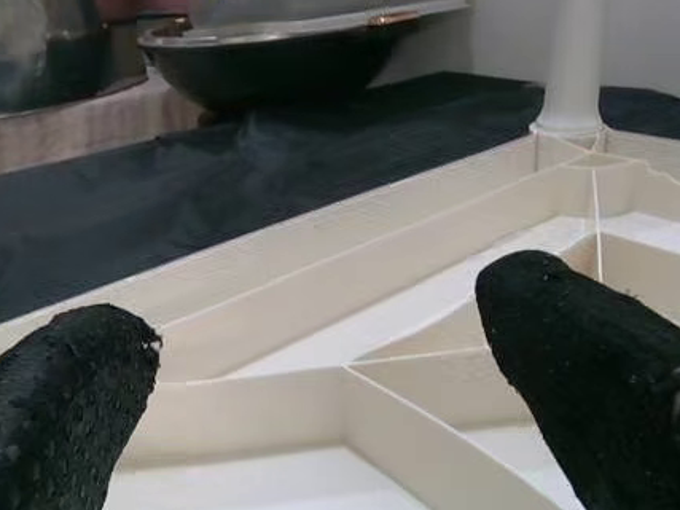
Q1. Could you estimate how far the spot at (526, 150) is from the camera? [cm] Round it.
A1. 47

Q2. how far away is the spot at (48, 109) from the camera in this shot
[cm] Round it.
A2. 95

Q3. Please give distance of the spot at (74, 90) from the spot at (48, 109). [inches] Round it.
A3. 2

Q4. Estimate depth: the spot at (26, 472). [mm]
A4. 62

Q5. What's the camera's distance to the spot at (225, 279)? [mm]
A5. 327

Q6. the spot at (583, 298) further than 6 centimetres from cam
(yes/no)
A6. yes

